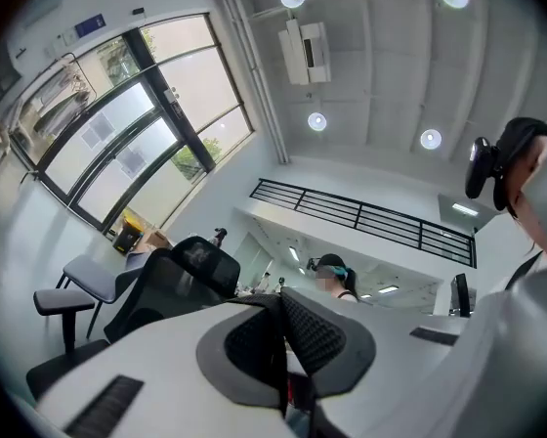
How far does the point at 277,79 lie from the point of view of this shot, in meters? 3.21
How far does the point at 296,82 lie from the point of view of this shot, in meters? 2.65
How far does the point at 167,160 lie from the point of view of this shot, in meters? 2.35
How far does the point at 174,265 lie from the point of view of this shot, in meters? 0.56
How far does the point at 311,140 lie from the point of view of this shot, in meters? 4.60
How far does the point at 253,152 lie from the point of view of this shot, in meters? 3.76
